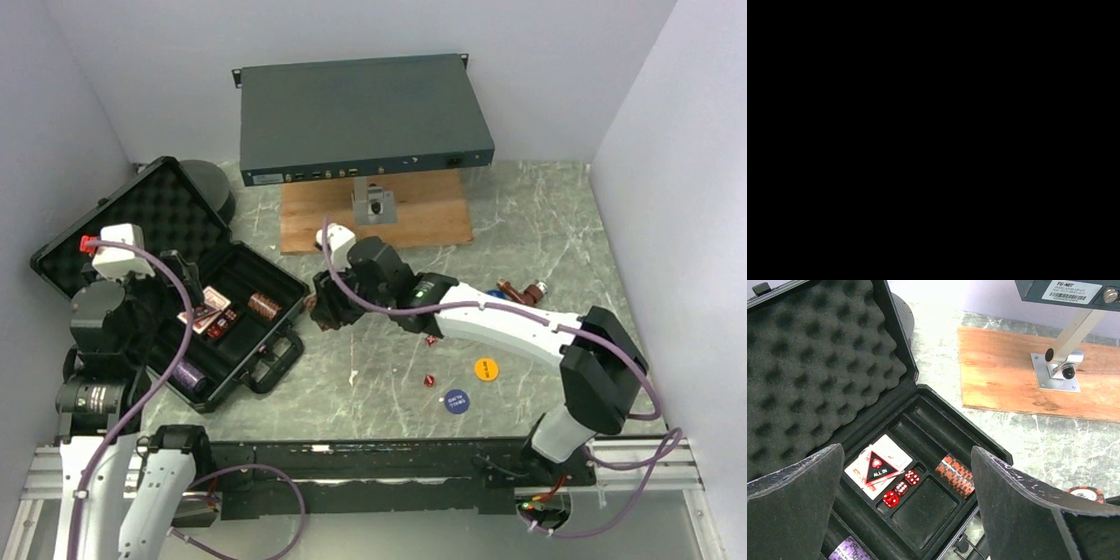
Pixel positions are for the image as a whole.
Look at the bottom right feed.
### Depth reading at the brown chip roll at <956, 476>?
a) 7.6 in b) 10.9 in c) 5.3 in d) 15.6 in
d

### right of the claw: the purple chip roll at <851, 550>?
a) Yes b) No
b

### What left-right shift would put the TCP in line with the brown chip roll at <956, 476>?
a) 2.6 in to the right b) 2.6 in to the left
a

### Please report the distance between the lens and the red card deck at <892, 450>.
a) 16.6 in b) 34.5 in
a

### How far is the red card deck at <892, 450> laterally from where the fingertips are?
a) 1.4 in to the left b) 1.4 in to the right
a

